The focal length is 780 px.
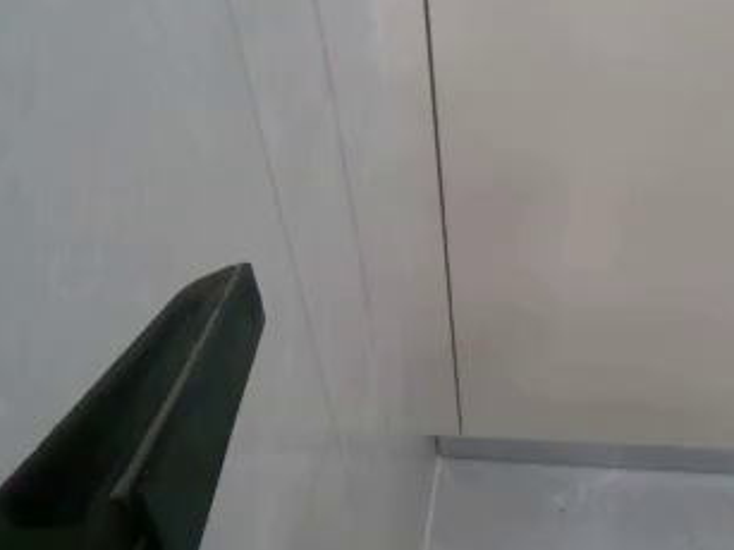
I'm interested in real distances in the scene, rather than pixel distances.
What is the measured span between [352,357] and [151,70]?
0.248 metres

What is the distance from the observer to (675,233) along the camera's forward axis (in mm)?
536

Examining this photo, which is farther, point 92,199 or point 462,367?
point 462,367

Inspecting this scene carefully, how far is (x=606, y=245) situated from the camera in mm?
554

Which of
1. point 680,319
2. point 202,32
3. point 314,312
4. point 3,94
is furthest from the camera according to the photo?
point 680,319

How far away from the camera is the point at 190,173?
0.250 m

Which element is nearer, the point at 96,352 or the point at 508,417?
the point at 96,352

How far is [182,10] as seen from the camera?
24.3 cm

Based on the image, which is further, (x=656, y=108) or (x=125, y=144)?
(x=656, y=108)

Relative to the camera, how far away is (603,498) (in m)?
0.758

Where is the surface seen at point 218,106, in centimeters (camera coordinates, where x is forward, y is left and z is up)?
(26.8, 4.7, 5.5)

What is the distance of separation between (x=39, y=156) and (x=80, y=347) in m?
0.046

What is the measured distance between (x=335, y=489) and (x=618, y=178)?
0.904 feet

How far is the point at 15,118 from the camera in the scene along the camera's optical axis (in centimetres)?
17.8

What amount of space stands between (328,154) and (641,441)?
46.7 cm

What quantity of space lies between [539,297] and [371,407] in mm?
180

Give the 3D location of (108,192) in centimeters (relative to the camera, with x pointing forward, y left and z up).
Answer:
(20.9, 6.3, 2.0)

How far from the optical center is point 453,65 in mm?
478

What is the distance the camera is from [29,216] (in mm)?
182

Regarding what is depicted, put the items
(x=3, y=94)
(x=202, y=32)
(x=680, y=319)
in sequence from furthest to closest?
(x=680, y=319) > (x=202, y=32) > (x=3, y=94)

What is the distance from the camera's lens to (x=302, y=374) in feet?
1.187

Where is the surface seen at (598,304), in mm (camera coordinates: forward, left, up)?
(594, -183, -23)

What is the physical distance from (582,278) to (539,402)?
0.154m
